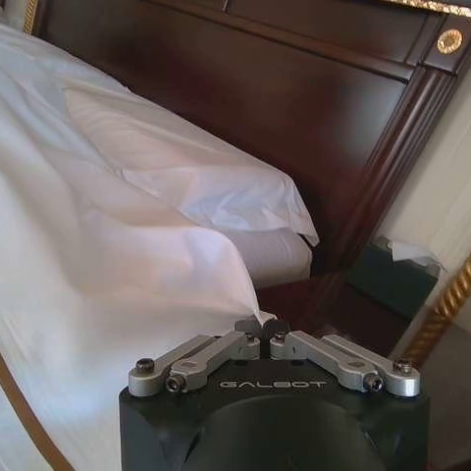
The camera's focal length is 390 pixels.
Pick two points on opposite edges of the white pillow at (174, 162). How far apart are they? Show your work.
Physical size ≈ 59.8 cm
Opposite edges: (67, 105), (318, 239)
Apparent size = √((318 - 67)² + (239 - 105)²) = 285 px
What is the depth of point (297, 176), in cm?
95.4
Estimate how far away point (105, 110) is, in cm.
75.3
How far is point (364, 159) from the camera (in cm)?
84.4
